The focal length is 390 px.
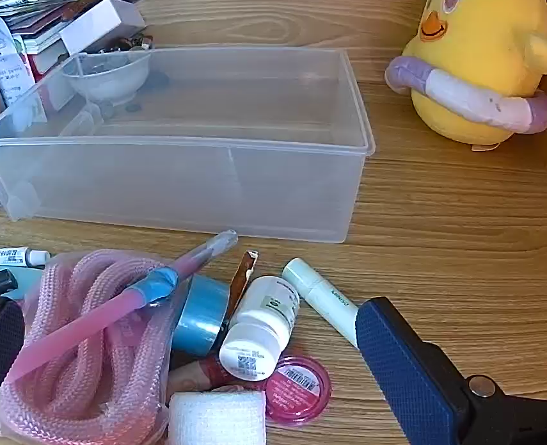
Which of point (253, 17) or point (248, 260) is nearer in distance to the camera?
point (248, 260)

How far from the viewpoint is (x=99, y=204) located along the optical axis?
0.247 meters

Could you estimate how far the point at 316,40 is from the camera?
40.8cm

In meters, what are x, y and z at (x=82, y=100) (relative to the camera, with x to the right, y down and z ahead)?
(-0.187, -0.121, 0.347)

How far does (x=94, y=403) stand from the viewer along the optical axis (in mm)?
135

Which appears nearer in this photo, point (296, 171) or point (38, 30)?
point (296, 171)

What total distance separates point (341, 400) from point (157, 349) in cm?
9.1

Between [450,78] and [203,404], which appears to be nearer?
[203,404]

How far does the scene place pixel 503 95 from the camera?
0.253 metres

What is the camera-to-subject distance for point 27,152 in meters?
0.213

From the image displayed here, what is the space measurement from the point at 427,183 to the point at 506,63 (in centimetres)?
11.6

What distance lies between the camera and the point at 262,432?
0.139m

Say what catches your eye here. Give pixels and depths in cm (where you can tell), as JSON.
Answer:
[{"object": "pale green tube", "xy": [324, 294], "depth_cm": 20.8}, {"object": "white pill bottle", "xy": [260, 330], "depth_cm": 16.6}, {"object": "teal tape roll", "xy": [202, 311], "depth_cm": 17.2}, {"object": "bagged pink rope", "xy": [86, 369]}, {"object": "pink pen", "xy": [126, 304], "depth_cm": 16.5}, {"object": "pink round tin", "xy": [297, 387], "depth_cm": 17.0}]

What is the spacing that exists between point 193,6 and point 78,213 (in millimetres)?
278

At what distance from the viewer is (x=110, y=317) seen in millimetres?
158

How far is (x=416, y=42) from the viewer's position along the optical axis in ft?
1.040

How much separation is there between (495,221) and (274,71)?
22.1 cm

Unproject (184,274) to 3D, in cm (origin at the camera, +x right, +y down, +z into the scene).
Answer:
(-4.4, 2.6, 19.3)
